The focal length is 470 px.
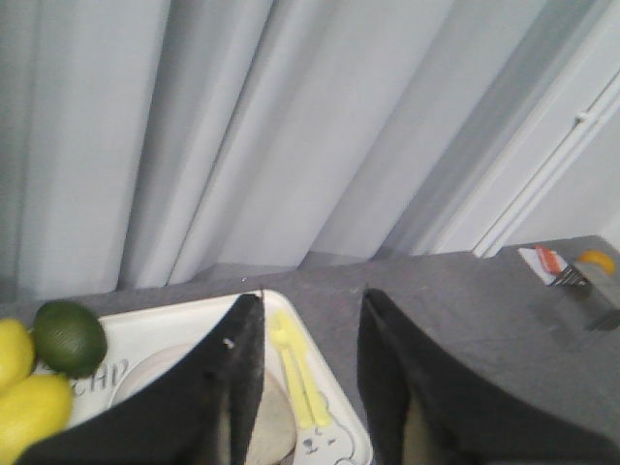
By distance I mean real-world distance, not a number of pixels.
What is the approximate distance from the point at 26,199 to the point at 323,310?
421 millimetres

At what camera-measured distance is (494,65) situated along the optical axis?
67.1 centimetres

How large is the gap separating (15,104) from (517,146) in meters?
0.724

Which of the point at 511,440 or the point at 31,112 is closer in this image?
the point at 511,440

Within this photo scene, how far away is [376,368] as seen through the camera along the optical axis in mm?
100

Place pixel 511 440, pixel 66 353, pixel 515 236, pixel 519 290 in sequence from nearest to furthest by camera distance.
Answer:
pixel 511 440
pixel 66 353
pixel 519 290
pixel 515 236

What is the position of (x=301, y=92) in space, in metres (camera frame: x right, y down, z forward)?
(-0.011, -0.139, 0.559)

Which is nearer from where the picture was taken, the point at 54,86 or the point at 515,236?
the point at 54,86

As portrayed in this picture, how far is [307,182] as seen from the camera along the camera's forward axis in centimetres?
66.7

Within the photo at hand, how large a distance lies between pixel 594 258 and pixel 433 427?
1.246 m

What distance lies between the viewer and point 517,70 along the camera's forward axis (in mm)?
702

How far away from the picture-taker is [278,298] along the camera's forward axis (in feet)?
2.249

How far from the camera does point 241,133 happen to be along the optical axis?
524 mm

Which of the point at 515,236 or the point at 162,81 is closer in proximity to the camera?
the point at 162,81

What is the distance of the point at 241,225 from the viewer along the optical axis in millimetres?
688

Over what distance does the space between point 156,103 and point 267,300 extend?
32.4cm

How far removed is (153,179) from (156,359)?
8.09 inches

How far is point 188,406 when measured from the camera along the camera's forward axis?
2.69 inches

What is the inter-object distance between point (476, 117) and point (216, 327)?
2.339 ft

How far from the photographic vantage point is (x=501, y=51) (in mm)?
659

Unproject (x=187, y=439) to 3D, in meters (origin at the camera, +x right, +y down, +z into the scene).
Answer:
(-0.015, 0.029, 0.060)

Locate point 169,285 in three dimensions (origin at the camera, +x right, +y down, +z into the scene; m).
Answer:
(-0.191, 0.100, 0.643)

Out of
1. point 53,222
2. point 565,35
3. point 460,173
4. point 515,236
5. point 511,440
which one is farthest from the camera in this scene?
point 515,236
